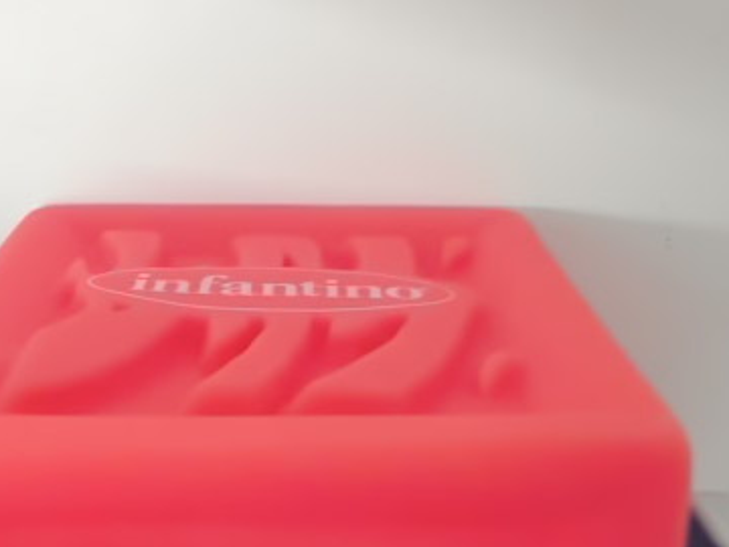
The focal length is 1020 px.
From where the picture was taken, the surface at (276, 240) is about 10.9 centimeters away.
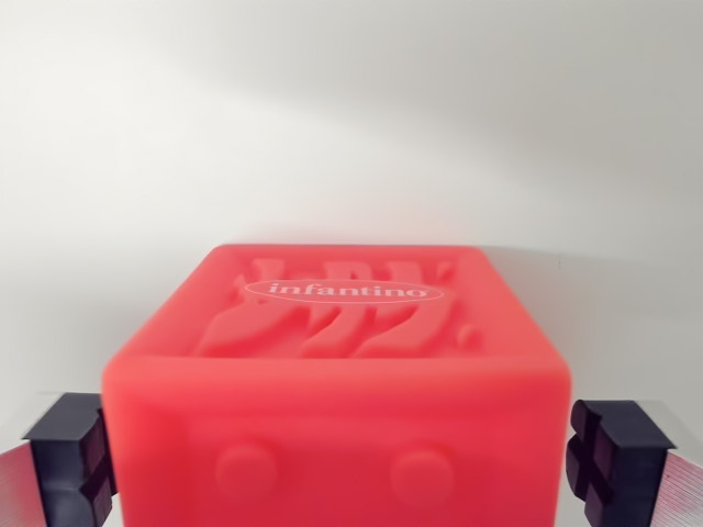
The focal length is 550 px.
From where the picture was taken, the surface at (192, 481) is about 6.9 centimeters away.
